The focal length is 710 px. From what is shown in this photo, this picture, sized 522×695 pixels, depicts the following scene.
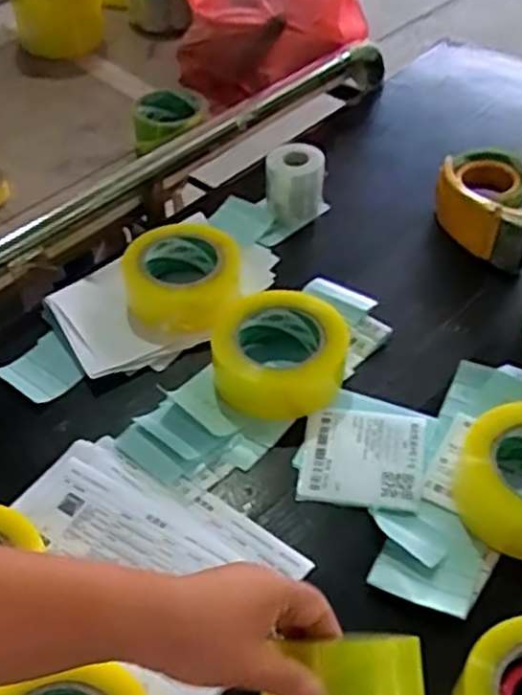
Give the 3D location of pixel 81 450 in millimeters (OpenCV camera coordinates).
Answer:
(-168, 97, 647)

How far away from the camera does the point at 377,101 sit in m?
1.149

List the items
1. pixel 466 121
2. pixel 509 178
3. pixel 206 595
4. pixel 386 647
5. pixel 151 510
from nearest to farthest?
1. pixel 206 595
2. pixel 386 647
3. pixel 151 510
4. pixel 509 178
5. pixel 466 121

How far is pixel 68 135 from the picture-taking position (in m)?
1.048

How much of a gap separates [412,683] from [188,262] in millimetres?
547

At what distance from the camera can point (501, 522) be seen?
0.580 meters

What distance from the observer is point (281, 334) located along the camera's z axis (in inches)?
29.83

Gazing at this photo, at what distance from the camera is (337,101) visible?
1097 mm

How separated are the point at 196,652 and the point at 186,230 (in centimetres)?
54.9

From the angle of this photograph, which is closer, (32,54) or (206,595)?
(206,595)

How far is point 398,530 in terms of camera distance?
589 millimetres

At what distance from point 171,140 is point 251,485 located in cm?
50.6

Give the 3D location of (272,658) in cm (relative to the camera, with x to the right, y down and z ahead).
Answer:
(0.7, 17.5, 37.8)

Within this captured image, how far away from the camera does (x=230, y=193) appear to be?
0.947 m

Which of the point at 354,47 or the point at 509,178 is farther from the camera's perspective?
the point at 354,47

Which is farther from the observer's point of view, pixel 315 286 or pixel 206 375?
pixel 315 286

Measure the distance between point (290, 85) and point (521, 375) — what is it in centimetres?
52.2

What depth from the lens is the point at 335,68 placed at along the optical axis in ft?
3.577

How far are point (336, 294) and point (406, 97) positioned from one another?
17.94 inches

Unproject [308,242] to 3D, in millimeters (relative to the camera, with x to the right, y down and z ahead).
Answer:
(56, -123, 913)

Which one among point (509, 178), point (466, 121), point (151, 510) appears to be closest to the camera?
point (151, 510)

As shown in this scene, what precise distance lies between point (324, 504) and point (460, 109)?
0.688 meters

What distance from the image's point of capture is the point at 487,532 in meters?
0.586
